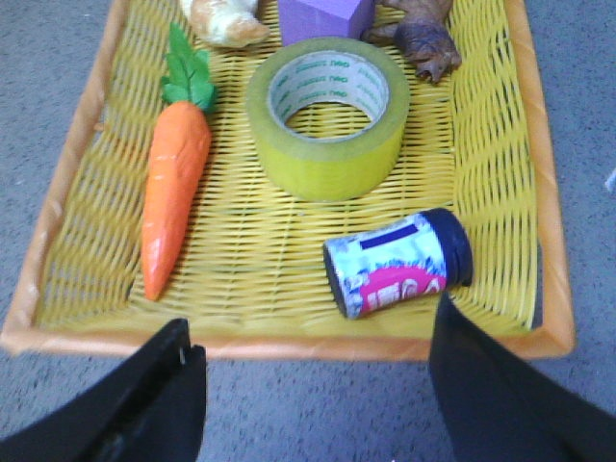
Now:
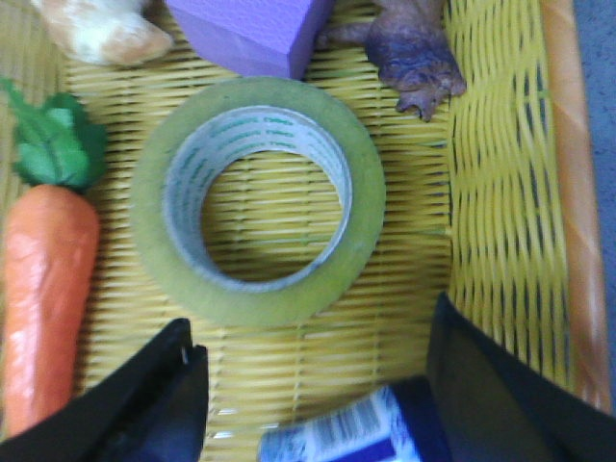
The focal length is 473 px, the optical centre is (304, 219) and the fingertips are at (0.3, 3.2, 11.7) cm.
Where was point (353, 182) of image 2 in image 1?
[389, 87]
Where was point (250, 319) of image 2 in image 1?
[322, 156]
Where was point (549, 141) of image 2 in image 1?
[512, 62]
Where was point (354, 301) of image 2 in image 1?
[386, 189]
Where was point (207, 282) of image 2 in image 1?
[294, 137]
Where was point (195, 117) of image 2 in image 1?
[289, 56]
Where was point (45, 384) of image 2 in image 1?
[173, 216]
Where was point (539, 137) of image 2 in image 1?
[506, 62]
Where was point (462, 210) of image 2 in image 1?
[461, 133]
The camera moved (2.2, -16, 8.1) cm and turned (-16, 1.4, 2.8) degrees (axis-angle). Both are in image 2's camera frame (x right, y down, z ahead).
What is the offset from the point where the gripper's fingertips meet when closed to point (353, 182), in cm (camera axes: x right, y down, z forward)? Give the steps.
Match in image 1: (389, 87)
Lens distortion: small
Corrected for the turn = (389, 87) rotated by (16, -1.4, -2.8) degrees = (377, -75)
Parallax in y = -75 - 182 = -257 px
Pixels from centre = -75 - 219 = -294 px
Depth = (focal length * move down - pixels from centre * move ahead) / parallax = (473 * (-16) - (-294) * 8.1) / (-257) = (-7568 - (-2381.4)) / (-257) = -5186.6 / (-257) = 20.2 cm
Right of the camera = (x - centre x) * depth / focal length = (353 - 304) * 20.2 / 473 = 2.1 cm
Down from the camera = (y - centre y) * depth / focal length = (182 - 219) * 20.2 / 473 = -1.6 cm
Offset = (right, down, depth) - fingertips = (2.1, -1.6, 20.2) - (0.3, 3.2, 11.7) = (1.8, -4.8, 8.5) cm
Would closing now pinch that exact spot? no
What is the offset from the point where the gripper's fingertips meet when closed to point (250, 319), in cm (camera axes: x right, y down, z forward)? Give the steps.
Match in image 1: (322, 156)
Lens distortion: small
Corrected for the turn = (322, 156) rotated by (16, -1.4, -2.8) degrees = (305, 12)
Parallax in y = 12 - 319 = -307 px
Pixels from centre = 12 - 219 = -207 px
Depth = (focal length * move down - pixels from centre * move ahead) / parallax = (473 * (-16) - (-207) * 8.1) / (-307) = (-7568 - (-1676.7)) / (-307) = -5891.3 / (-307) = 19.2 cm
Right of the camera = (x - centre x) * depth / focal length = (250 - 304) * 19.2 / 473 = -2.2 cm
Down from the camera = (y - centre y) * depth / focal length = (319 - 219) * 19.2 / 473 = 4.1 cm
Offset = (right, down, depth) - fingertips = (-2.2, 4.1, 19.2) - (0.3, 3.2, 11.7) = (-2.5, 0.9, 7.5) cm
Would closing now pinch that exact spot? no
